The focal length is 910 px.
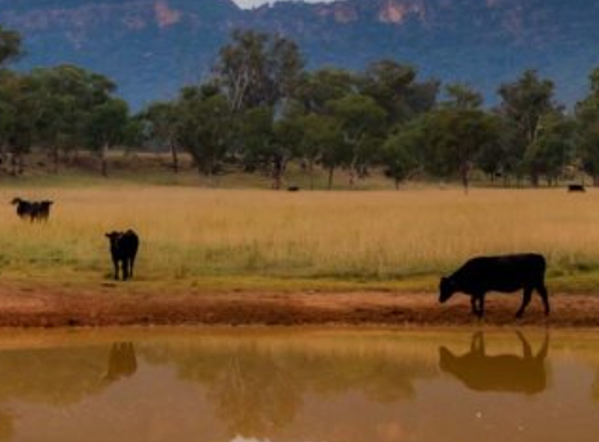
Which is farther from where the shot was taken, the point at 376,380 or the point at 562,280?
the point at 562,280

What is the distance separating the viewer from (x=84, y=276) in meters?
25.3

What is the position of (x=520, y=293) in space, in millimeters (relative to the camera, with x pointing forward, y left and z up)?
(23541, -5748, -1896)

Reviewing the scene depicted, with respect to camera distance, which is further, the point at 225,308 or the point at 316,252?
the point at 316,252

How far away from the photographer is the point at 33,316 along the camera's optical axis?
20605 millimetres

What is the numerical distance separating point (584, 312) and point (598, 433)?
30.2ft

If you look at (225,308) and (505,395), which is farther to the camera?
(225,308)

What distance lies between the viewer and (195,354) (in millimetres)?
17414

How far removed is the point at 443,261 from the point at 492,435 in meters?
15.2

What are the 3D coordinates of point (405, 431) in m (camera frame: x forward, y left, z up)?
(11.98, -1.40, -2.78)

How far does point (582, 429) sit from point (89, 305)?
42.4 ft

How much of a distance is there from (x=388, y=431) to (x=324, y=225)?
929 inches

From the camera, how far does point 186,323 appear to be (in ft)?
67.0

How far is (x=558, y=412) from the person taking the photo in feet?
41.9

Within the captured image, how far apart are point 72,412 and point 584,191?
67482 millimetres

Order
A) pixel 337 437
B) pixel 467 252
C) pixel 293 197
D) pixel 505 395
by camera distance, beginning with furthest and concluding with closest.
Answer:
pixel 293 197
pixel 467 252
pixel 505 395
pixel 337 437

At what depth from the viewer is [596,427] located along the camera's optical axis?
470 inches

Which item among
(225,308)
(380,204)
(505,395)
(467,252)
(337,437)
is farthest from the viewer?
(380,204)

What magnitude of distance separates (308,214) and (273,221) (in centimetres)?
535

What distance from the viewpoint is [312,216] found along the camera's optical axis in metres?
40.5

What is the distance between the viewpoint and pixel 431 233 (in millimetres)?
31928

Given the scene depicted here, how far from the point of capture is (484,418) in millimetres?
12545

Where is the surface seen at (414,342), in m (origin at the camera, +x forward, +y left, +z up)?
(18.36, -2.33, -2.47)
